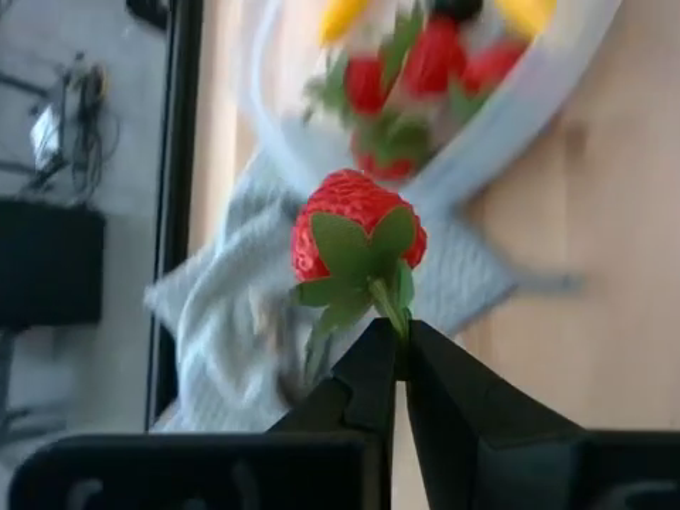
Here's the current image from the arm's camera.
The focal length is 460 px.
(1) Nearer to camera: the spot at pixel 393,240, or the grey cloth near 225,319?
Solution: Looking at the spot at pixel 393,240 and the grey cloth near 225,319, the camera sits closer to the spot at pixel 393,240.
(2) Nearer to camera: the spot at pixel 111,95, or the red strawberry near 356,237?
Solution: The nearer to the camera, of the spot at pixel 111,95 and the red strawberry near 356,237, is the red strawberry near 356,237.
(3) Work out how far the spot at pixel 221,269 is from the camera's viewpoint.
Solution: From the lens, the spot at pixel 221,269 is about 251 millimetres away.
